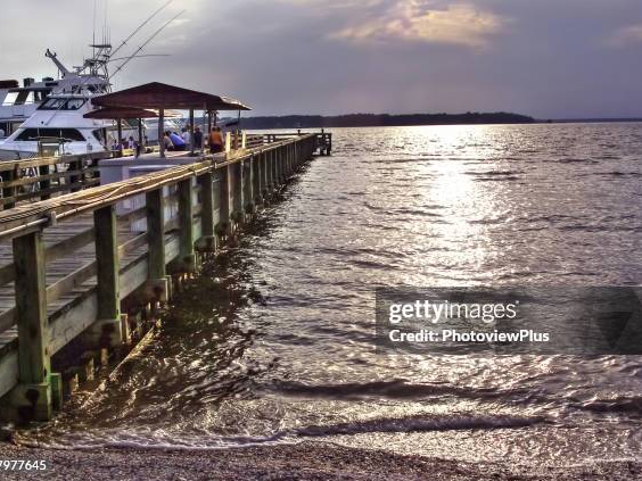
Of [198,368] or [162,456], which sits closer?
[162,456]

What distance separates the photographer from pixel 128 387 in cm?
710

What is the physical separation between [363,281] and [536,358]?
4958 mm

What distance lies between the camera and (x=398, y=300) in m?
11.3

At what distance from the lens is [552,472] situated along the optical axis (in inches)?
205

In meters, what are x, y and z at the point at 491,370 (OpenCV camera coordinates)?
(1.82, 1.39, 7.85)

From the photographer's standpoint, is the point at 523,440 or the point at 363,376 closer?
the point at 523,440

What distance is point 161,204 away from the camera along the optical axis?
9.51 meters

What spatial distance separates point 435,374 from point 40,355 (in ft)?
13.1

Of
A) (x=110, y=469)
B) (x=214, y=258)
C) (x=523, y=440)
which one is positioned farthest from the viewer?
(x=214, y=258)

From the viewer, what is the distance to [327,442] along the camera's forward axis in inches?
230

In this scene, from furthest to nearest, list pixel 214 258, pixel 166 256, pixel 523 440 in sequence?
pixel 214 258 → pixel 166 256 → pixel 523 440

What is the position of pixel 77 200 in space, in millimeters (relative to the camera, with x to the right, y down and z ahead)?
(-2177, -357, 6523)

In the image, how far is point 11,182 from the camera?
1330cm

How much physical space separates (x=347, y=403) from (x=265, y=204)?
765 inches

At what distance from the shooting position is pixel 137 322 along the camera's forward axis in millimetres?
8843

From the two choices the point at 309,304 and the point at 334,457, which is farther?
the point at 309,304

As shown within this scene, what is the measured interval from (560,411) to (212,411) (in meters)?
3.17

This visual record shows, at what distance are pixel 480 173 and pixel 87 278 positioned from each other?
46.2 m

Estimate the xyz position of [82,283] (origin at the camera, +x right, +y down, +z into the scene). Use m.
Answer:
(-2.35, 0.43, 7.18)

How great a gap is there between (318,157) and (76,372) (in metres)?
64.1

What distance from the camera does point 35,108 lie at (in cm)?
3818

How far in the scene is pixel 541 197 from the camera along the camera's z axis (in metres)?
31.6
